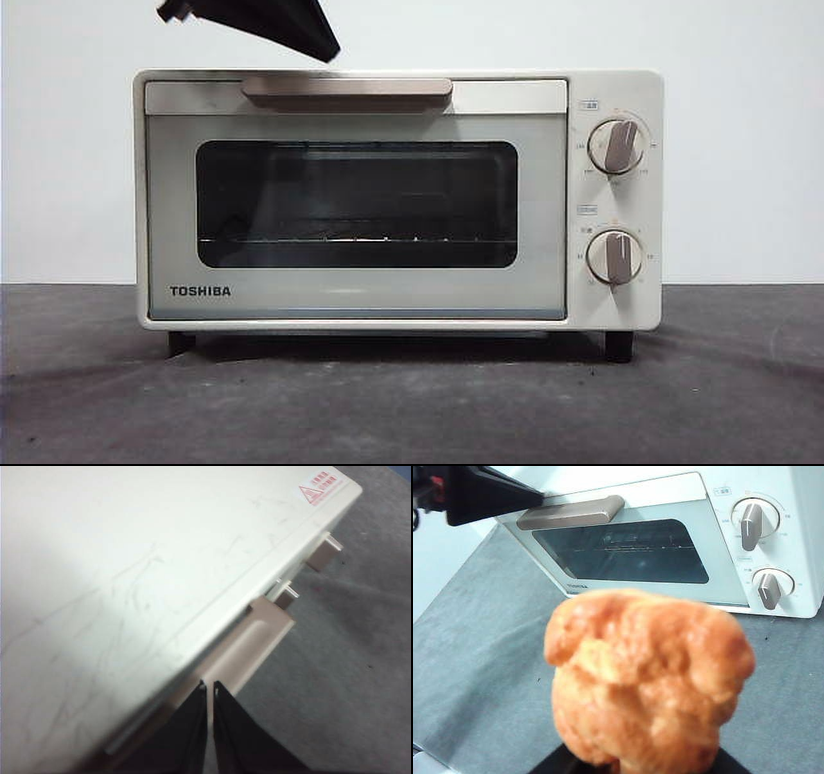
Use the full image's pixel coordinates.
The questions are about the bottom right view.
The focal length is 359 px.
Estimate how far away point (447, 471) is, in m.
0.330
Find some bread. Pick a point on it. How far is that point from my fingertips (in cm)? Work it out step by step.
Where the fingertips would meet: pixel (639, 732), depth ≈ 12.3 cm
Bread: pixel (646, 682), depth ≈ 7.8 cm
Forward = object depth − fingertip depth = 7.8 − 12.3 = -4.5 cm
Right of the fingertips ≈ 0.1 cm
Down from the fingertips ≈ -2.2 cm
Straight-line distance = √(forward² + right² + down²) = √((-4.5)² + 0.1² + (-2.2)²) = 5.0 cm
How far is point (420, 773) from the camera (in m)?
0.538
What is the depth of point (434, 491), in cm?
33.8
